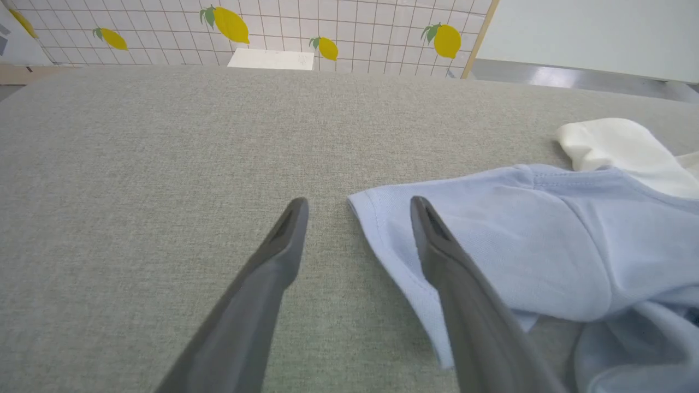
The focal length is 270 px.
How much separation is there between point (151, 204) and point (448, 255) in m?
0.183

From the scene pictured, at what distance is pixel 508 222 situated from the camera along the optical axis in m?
0.150

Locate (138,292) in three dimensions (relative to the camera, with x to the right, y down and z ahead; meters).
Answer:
(-0.111, 0.056, 0.137)

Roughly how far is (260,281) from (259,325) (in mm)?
11

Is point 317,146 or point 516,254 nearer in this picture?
point 516,254

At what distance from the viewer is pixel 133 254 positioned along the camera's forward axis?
5.89 inches

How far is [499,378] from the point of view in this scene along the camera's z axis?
50mm

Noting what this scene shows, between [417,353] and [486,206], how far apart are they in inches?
3.67

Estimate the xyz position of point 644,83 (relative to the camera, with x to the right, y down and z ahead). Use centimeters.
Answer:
(126.6, -44.0, 106.4)

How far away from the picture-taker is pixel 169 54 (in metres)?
0.759

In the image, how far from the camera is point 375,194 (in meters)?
0.174

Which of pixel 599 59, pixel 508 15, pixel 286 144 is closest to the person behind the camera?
pixel 286 144

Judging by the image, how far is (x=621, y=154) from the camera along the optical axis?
200 millimetres

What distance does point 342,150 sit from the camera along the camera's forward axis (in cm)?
21.3

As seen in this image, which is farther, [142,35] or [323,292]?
[142,35]

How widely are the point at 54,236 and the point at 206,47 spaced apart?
76.6 cm

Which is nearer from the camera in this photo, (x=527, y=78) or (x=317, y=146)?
(x=317, y=146)

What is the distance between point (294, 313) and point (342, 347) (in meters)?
0.029

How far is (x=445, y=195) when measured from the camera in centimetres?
17.8

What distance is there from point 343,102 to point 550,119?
213 millimetres

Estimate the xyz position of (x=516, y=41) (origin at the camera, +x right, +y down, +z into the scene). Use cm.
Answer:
(60.3, -52.2, 93.6)

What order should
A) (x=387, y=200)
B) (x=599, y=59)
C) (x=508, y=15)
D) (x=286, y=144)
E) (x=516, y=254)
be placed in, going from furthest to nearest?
(x=599, y=59) > (x=508, y=15) > (x=286, y=144) > (x=387, y=200) > (x=516, y=254)

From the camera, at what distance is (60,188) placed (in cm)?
17.8
